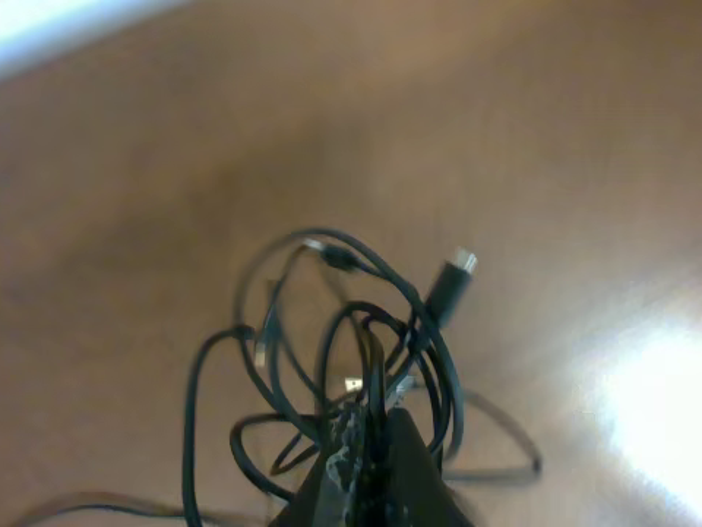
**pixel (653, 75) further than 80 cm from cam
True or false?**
false

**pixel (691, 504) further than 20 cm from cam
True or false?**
true

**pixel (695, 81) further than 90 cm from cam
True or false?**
false

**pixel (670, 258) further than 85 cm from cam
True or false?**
false

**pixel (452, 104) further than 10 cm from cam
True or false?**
true

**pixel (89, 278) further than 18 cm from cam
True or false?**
true

